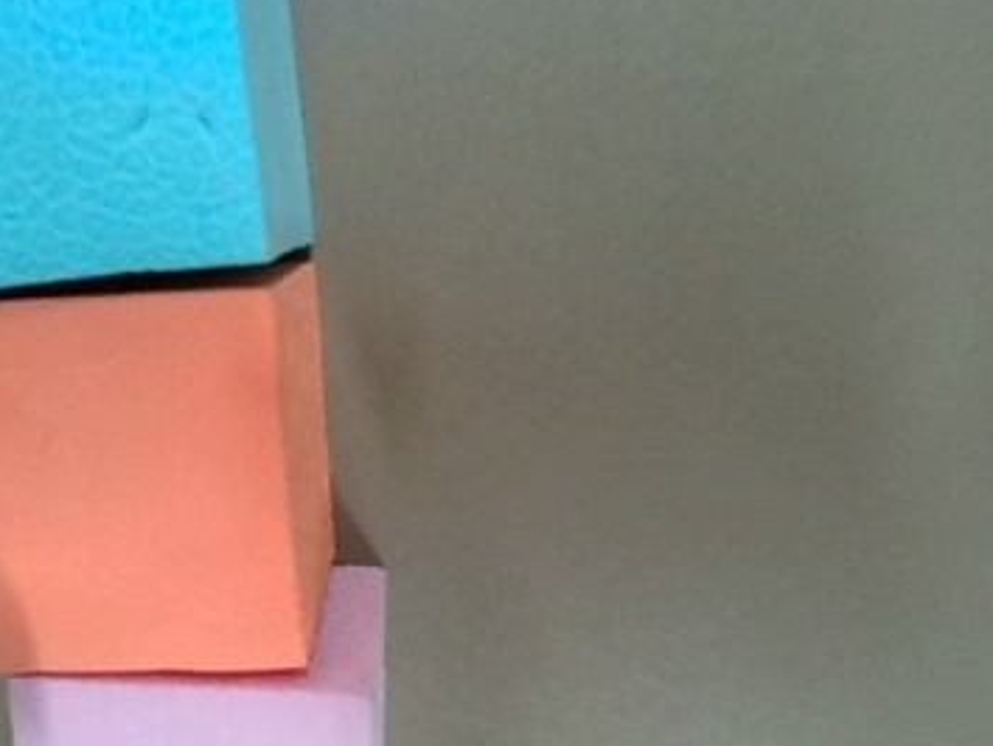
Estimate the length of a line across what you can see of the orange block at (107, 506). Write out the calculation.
Real size ≈ 5.8 cm
Edge pixels: (85, 294), (125, 671)
Size in pixels = √((125 - 85)² + (671 - 294)²) = 379 px
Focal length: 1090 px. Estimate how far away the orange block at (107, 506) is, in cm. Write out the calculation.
Depth = focal length × real size / size in pixels = 1090 × 5.8 / 379 = 16.7 cm
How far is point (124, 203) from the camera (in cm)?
14.9
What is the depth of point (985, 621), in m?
0.23
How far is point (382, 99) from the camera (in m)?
0.20
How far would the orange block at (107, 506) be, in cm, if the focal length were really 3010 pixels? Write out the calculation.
Depth = focal length × real size / size in pixels = 3010 × 5.8 / 379 = 46.1 cm
